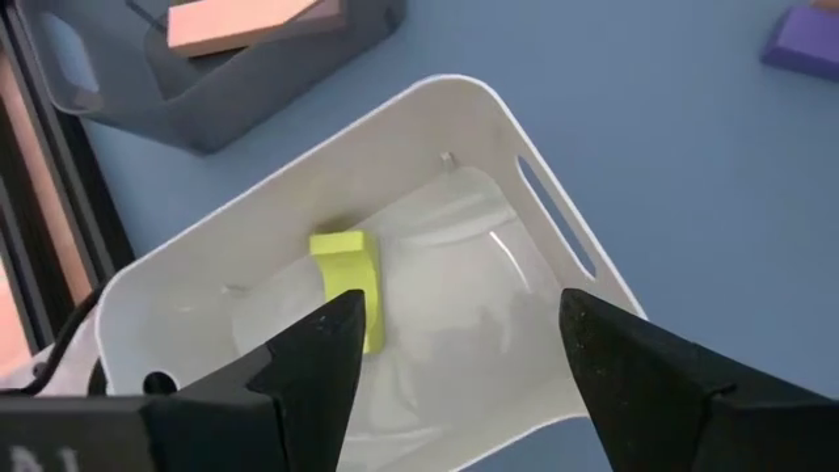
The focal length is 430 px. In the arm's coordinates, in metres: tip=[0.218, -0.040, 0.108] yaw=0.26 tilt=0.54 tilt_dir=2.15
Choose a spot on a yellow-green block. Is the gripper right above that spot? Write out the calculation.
Yellow-green block: at (349, 270)
Where the gripper would land: (485, 312)
Gap right in the image ~ -0.071 m
Gap up in the image ~ 0.022 m
Image right, in the arm's axes = (cos(yaw), sin(yaw)) = (cos(0.26), sin(0.26)) = (0.966, 0.257)
Image up, in the arm's axes = (-sin(yaw), cos(yaw)) = (-0.257, 0.966)
Move = gap right * image right + gap up * image up = -0.071 * (0.966, 0.257) + 0.022 * (-0.257, 0.966) = (-0.074, 0.003) m
Goal = tip + move = (0.218, -0.040) + (-0.074, 0.003) = (0.144, -0.037) m
Distance to move = sqrt((-0.074)**2 + 0.003**2) = 0.074 m
Lined up (within 0.02 m)? 0.074 >= 0.02, so no
